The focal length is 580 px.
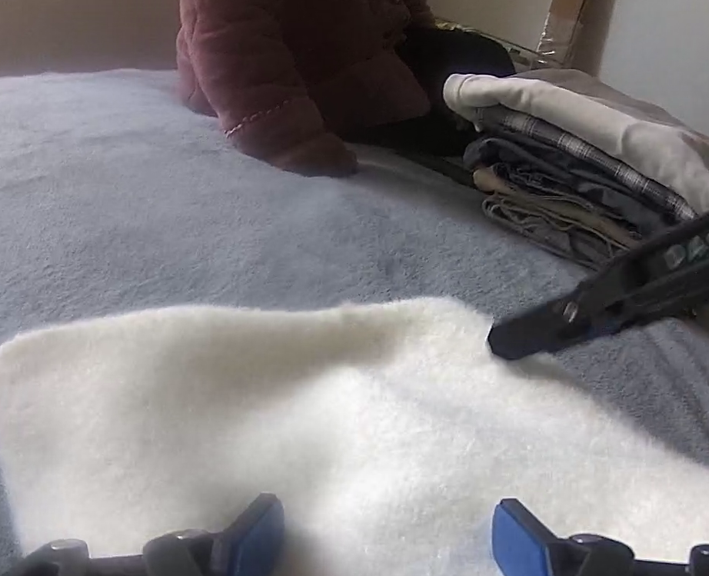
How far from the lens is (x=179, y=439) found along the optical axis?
0.177 meters

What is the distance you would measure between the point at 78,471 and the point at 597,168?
45.7 centimetres

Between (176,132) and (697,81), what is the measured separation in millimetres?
1467

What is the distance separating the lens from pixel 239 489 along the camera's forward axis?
16.5 cm

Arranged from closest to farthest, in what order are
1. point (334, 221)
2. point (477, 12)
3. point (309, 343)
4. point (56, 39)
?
point (309, 343) < point (334, 221) < point (56, 39) < point (477, 12)

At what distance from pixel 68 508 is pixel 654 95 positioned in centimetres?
175.5

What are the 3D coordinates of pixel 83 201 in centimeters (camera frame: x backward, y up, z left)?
(-40.0, 7.1, 20.5)

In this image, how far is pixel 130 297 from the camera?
30.2cm

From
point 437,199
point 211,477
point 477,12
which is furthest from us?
point 477,12

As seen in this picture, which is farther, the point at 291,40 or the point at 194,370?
the point at 291,40

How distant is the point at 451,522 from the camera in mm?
154

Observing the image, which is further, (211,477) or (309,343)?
(309,343)

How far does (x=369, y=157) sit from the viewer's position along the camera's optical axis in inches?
26.31

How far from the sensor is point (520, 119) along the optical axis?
1.640 feet

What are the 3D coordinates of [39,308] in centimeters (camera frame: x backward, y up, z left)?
(-27.6, -0.6, 16.9)

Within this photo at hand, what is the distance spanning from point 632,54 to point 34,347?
1.738 metres

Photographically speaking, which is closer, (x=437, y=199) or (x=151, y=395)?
(x=151, y=395)

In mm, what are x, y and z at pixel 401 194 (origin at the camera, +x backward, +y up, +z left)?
(-567, 94, -45)

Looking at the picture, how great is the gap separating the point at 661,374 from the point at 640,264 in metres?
0.244

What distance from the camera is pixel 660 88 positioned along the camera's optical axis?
1450 millimetres

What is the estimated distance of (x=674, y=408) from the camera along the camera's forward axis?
33.7 centimetres

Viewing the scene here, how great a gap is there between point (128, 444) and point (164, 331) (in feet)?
0.156

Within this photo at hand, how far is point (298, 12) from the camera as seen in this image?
2.100 feet
